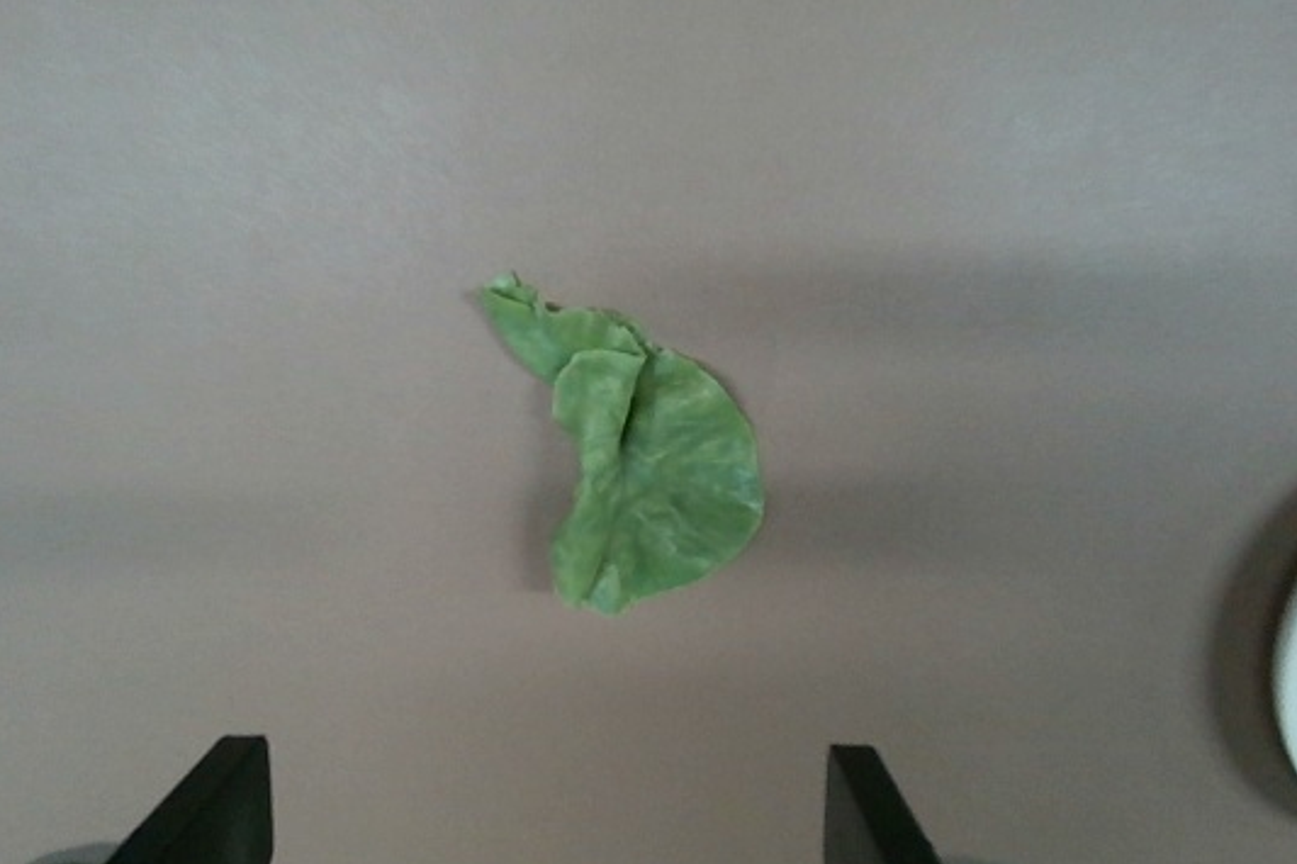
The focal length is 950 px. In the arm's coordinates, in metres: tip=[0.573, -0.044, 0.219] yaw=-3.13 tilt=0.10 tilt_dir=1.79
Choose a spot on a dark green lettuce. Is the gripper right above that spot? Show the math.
Dark green lettuce: pixel (638, 458)
Spot straight below the gripper: (571, 487)
Error right in the picture ≈ 0.027 m
Error up in the picture ≈ 0.011 m
Picture right, in the arm's axes = (cos(yaw), sin(yaw)) = (cos(-3.13), sin(-3.13)) = (-1.000, -0.012)
Picture up, in the arm's axes = (-sin(yaw), cos(yaw)) = (0.012, -1.000)
Move = error right * picture right + error up * picture up = 0.027 * (-1.000, -0.012) + 0.011 * (0.012, -1.000) = (-0.027, -0.011) m
Target = tip + move = (0.573, -0.044) + (-0.027, -0.011) = (0.546, -0.055) m
Distance to move = sqrt((-0.027)^2 + (-0.011)^2) = 0.029 m
Lined up (within 0.02 m)? 0.029 >= 0.02, so no
